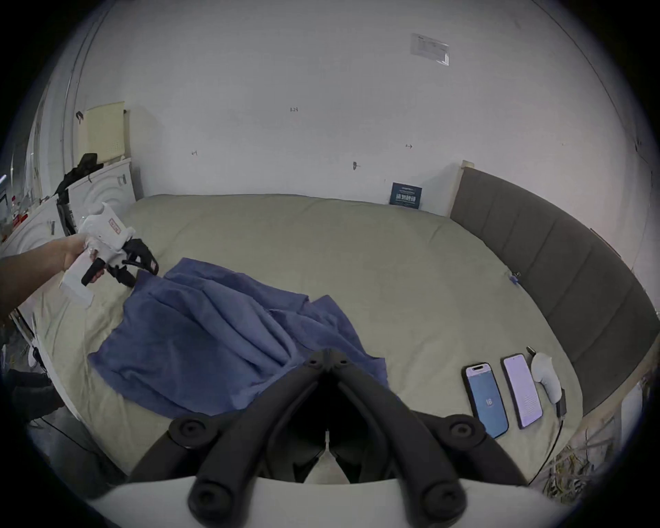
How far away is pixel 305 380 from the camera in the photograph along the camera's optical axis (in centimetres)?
7.6

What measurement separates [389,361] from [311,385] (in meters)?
0.257

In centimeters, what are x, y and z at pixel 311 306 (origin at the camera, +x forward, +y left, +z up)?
(35.5, 3.4, -7.7)

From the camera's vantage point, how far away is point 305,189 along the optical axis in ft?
3.353

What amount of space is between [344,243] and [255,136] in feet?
2.668

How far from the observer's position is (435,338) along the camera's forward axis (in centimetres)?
32.0

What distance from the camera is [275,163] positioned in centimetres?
94.1

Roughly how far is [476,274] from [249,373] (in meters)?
0.607

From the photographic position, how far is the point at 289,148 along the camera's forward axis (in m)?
0.898

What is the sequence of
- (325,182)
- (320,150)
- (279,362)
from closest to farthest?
(279,362) → (320,150) → (325,182)

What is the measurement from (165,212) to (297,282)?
834mm

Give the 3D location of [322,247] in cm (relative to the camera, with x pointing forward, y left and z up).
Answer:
(55.2, 2.0, 4.8)

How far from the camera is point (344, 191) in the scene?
102.2 cm

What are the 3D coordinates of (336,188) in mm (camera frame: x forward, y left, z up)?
(1012, -36, 415)

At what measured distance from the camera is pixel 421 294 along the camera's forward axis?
0.418 metres

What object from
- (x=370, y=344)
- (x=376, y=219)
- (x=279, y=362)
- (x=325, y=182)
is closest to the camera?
(x=279, y=362)

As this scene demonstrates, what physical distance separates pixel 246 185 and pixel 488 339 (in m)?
1.241

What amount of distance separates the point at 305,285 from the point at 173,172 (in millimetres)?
1312

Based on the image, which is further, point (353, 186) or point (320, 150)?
point (353, 186)

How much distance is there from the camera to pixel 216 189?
102.0 centimetres

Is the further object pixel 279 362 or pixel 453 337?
pixel 453 337

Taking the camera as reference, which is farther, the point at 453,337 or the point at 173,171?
the point at 173,171

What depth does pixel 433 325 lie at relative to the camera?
1.133ft
